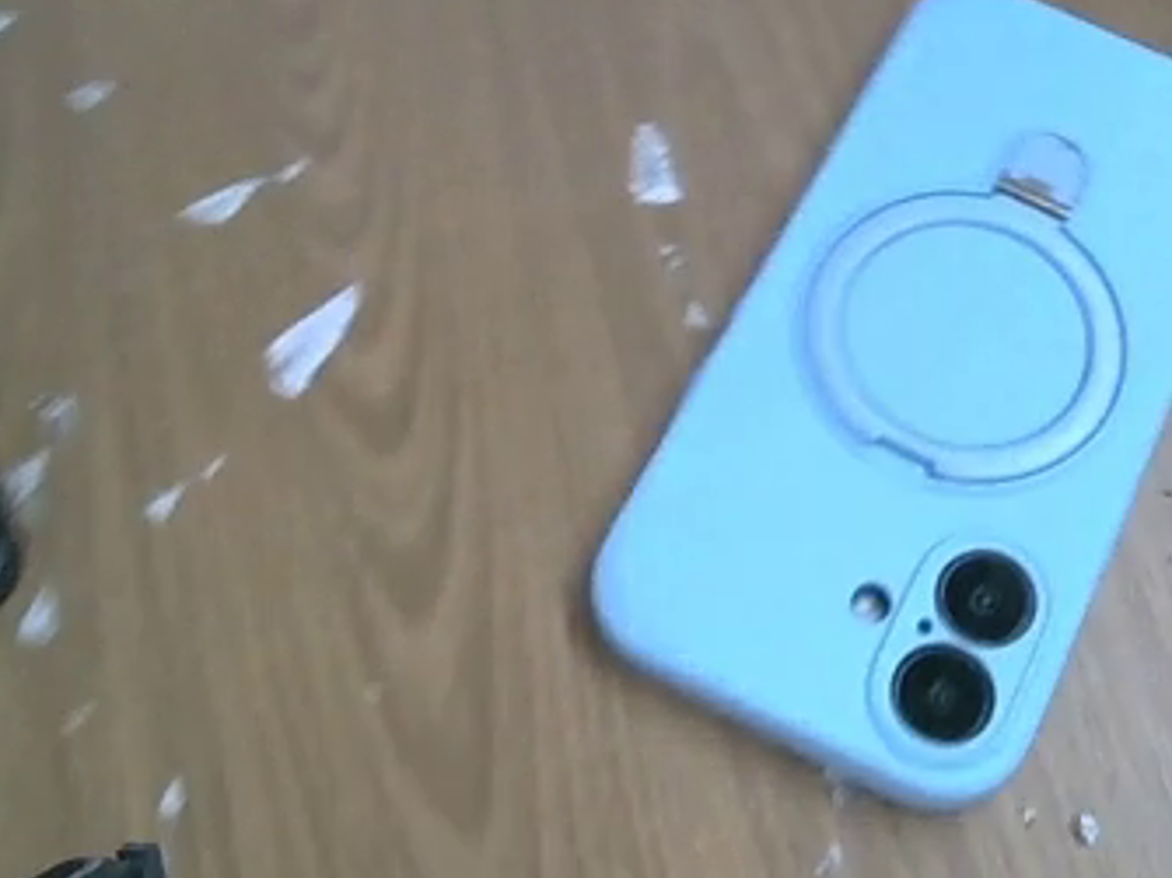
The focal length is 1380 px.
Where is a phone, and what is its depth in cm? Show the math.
Pixel: (858, 543)
Edges: (741, 304), (1139, 474)
Span in pixels = sqrt((1139 - 741)^2 + (474 - 304)^2) = 433 px
Physical span ≈ 7.4 cm
Depth = focal length * physical span / span in pixels = 1380 * 7.4 / 433 = 23.6 cm
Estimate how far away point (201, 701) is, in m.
0.219
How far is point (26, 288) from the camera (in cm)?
24.3
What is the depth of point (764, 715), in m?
0.214
